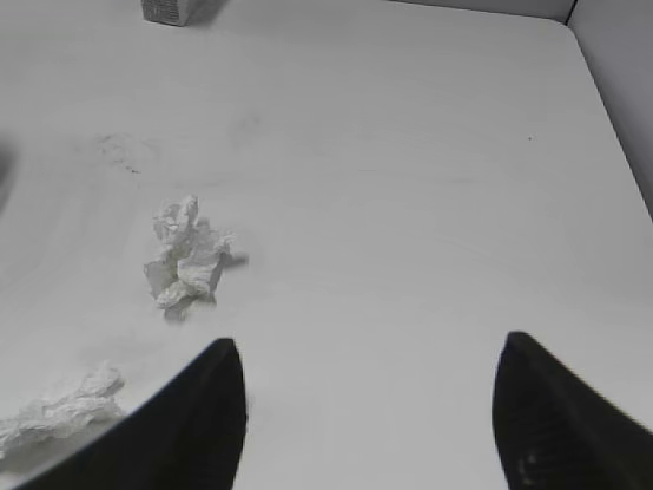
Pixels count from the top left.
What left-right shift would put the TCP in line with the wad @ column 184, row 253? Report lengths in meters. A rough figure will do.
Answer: 0.12 to the left
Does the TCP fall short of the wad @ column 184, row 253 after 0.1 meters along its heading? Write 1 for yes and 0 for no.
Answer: 1
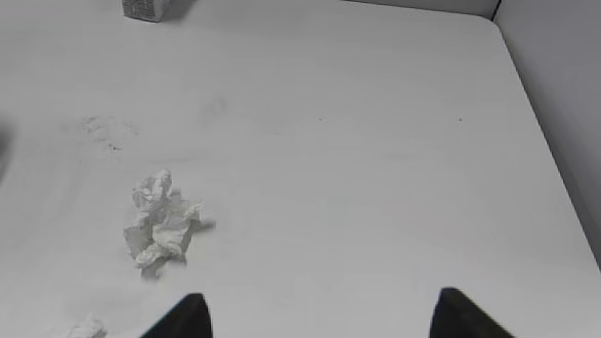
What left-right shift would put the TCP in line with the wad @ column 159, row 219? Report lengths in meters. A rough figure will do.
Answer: 0.12 to the left
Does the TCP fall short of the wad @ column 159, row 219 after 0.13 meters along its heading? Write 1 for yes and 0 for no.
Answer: 1
